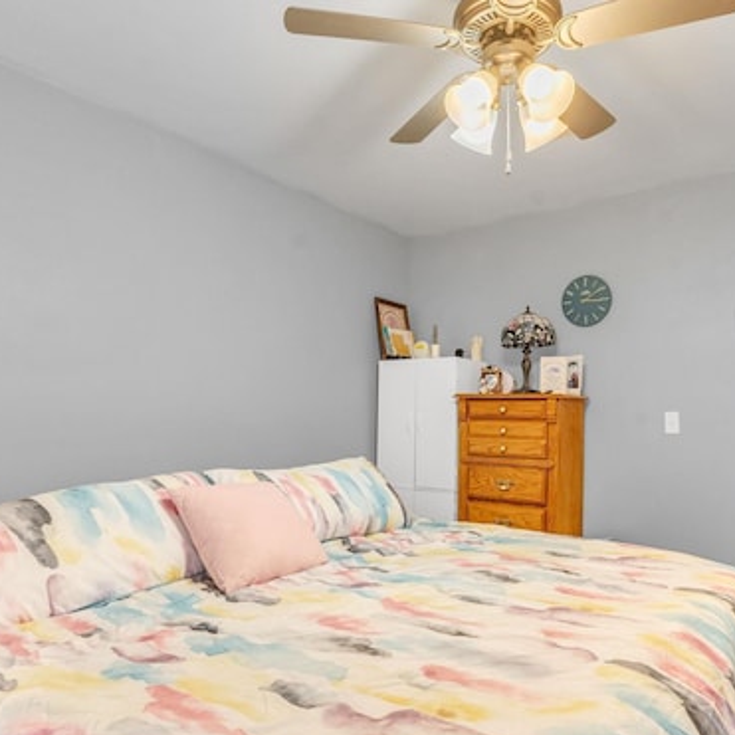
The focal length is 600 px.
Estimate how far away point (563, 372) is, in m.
3.635
